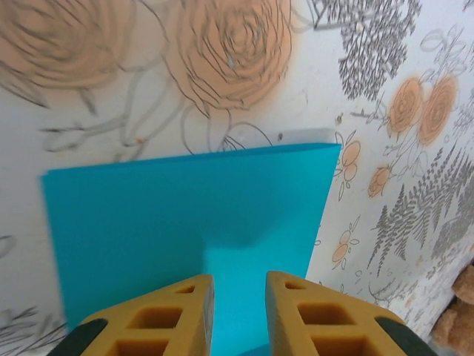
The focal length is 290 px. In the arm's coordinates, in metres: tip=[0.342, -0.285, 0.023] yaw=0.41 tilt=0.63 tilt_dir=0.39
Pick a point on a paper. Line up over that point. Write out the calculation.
Paper: at (142, 226)
Going straight down, the gripper lands at: (219, 266)
Error right in the picture: about -0.022 m
Error up in the picture: about 0.026 m
Picture right, in the arm's axes = (cos(yaw), sin(yaw)) = (cos(0.41), sin(0.41)) = (0.917, 0.399)
Picture up, in the arm's axes = (-sin(yaw), cos(yaw)) = (-0.399, 0.917)
Move = error right * picture right + error up * picture up = -0.022 * (0.917, 0.399) + 0.026 * (-0.399, 0.917) = (-0.031, 0.015) m
Goal = tip + move = (0.342, -0.285) + (-0.031, 0.015) = (0.311, -0.270) m
Distance to move = sqrt((-0.031)^2 + 0.015^2) = 0.034 m
Lined up before moving (within 0.02 m)? 0.034 >= 0.02, so no
